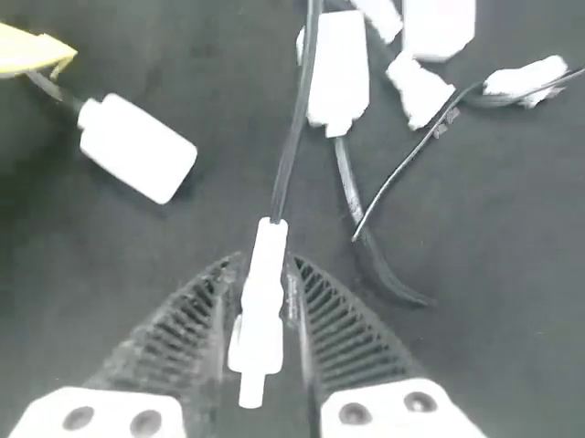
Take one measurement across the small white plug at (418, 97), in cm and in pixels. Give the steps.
Actual size ≈ 4.0 cm
Edges: (387, 71), (437, 112)
Size in the image = √((437 − 387)² + (112 − 71)²) = 65 px
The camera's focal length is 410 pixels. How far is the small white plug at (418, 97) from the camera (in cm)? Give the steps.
Depth = focal length × actual size ÷ size in the image = 410 × 4.0 ÷ 65 = 25.2 cm
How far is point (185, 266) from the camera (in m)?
0.227
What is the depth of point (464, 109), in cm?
26.2
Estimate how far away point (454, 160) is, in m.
0.262
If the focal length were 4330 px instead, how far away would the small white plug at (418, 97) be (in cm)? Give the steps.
Depth = focal length × actual size ÷ size in the image = 4330 × 4.0 ÷ 65 = 266.5 cm
